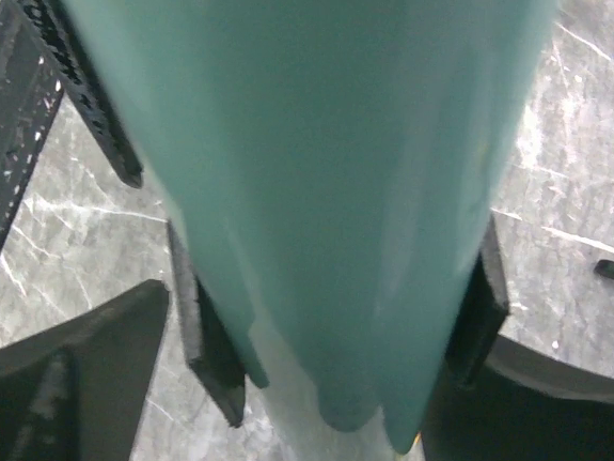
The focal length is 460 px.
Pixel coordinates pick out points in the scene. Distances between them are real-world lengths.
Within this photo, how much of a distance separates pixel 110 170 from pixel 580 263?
31.3cm

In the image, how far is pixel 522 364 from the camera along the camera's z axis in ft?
0.274

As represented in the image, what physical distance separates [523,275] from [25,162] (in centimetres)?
33.8

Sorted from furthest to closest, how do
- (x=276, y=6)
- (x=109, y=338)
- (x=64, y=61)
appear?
(x=109, y=338), (x=64, y=61), (x=276, y=6)

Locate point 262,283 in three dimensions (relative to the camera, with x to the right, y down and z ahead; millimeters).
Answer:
(-6, 7, 65)

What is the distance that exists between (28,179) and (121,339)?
24.5 cm

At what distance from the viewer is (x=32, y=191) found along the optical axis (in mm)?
306

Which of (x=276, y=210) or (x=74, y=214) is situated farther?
(x=74, y=214)

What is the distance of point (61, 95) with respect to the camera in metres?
0.311

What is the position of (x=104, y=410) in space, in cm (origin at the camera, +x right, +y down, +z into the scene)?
(-4.8, 4.2, 10.7)

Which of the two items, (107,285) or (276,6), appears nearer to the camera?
(276,6)

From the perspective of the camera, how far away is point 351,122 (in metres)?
0.047

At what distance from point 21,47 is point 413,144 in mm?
354

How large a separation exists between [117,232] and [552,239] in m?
0.283

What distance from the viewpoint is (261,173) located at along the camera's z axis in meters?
0.051

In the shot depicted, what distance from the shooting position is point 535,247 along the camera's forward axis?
0.300 metres

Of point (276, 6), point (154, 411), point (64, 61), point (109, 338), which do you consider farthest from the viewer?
point (154, 411)

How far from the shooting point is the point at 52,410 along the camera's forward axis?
3.32 inches

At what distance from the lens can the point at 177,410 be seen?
294mm

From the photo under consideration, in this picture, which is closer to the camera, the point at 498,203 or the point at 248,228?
the point at 248,228

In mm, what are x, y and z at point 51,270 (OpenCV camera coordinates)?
(-170, 26, 302)

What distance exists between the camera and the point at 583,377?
7.8 cm

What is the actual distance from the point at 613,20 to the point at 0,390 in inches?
15.16
